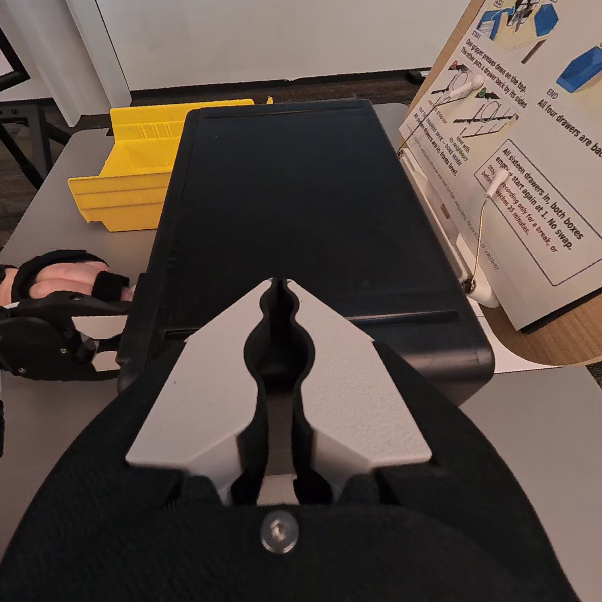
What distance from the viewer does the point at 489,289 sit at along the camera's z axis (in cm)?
25.1

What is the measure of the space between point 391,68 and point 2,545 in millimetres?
3330

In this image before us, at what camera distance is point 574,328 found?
0.204m

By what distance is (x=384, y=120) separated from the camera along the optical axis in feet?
2.330

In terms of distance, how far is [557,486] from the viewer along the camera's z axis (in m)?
0.296

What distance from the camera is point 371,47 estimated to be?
8.323 feet

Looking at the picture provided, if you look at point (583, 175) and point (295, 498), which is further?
point (295, 498)

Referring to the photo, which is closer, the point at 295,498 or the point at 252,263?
the point at 252,263

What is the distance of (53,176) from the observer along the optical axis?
601 millimetres

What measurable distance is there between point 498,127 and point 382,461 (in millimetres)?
308

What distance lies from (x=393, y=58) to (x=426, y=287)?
318.0cm

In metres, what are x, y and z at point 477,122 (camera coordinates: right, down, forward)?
(0.154, -0.156, 0.294)

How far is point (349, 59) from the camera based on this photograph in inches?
101.68

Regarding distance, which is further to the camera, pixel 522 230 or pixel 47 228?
pixel 47 228

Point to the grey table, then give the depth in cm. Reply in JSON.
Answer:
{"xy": [547, 464], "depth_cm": 30.7}

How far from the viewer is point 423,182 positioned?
1.094ft

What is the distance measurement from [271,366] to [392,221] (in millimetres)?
111

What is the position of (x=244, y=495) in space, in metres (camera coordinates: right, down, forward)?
(-0.051, 0.172, 0.275)
